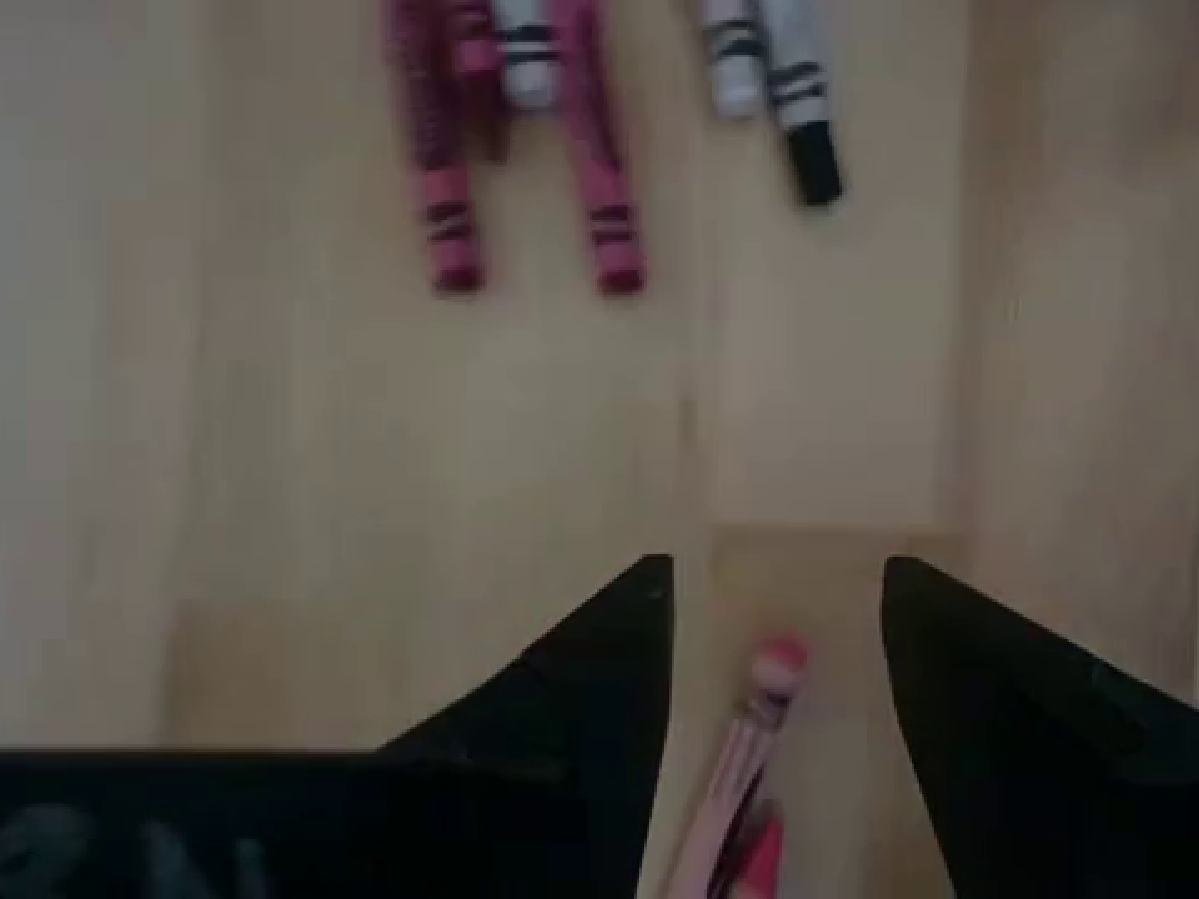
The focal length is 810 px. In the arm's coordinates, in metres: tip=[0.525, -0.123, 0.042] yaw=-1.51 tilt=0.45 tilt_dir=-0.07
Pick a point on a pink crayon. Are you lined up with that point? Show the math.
Pink crayon: pixel (763, 705)
Going straight down, the gripper lands at: (758, 581)
Error right in the image ≈ 0.000 m
Error up in the image ≈ -0.021 m
Image right, in the arm's axes = (cos(yaw), sin(yaw)) = (cos(-1.51), sin(-1.51)) = (0.061, -0.998)
Image up, in the arm's axes = (-sin(yaw), cos(yaw)) = (0.998, 0.061)
Move = error right × image right + error up × image up = 0.000 × (0.061, -0.998) + (-0.021) × (0.998, 0.061) = (-0.021, -0.001) m
Goal = tip + move = (0.525, -0.123) + (-0.021, -0.001) = (0.504, -0.124) m
Length of the move = √((-0.021)² + (-0.001)²) = 0.021 m
Lined up (within 0.02 m)? 0.021 ≥ 0.02, so no
